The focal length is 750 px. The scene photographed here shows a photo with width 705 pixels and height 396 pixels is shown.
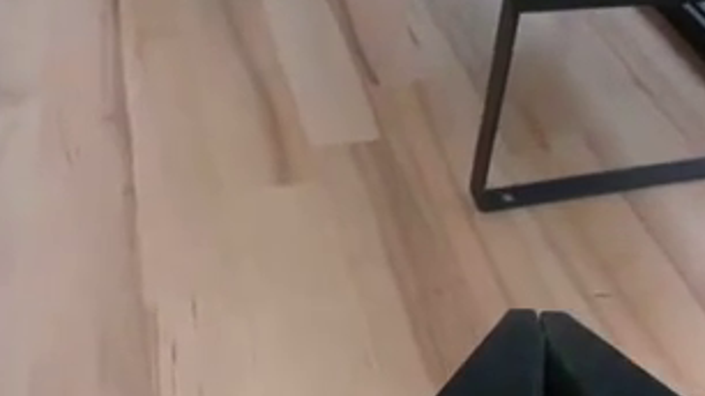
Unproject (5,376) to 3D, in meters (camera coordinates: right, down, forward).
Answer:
(-0.137, 0.072, 0.325)

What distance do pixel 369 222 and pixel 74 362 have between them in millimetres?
148

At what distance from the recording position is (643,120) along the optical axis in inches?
17.98

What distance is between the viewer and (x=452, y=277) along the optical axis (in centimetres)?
36.3

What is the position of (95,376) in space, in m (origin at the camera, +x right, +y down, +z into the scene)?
(-0.103, 0.074, 0.326)

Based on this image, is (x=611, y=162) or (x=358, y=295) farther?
(x=611, y=162)

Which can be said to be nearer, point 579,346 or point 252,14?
point 579,346

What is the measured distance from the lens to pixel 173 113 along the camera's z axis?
0.45 metres

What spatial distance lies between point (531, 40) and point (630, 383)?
0.47m

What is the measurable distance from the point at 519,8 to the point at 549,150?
150 millimetres

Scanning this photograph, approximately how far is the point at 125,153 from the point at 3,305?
106 mm

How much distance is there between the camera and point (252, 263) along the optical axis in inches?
14.52

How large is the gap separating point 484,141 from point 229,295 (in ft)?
0.47

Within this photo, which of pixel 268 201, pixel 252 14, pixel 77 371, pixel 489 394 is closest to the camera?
pixel 489 394

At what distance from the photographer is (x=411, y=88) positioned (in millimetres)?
473

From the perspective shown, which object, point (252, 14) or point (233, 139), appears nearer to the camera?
point (233, 139)

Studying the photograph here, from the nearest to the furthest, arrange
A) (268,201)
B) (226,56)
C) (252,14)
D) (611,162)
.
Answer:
(268,201)
(611,162)
(226,56)
(252,14)

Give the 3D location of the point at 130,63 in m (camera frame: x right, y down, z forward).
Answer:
(-0.131, -0.081, 0.482)

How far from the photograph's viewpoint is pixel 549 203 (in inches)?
15.82

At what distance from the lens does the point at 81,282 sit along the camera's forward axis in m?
0.36

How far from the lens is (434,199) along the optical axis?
15.87 inches

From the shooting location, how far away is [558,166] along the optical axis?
1.391 ft

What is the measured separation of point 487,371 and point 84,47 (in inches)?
18.16
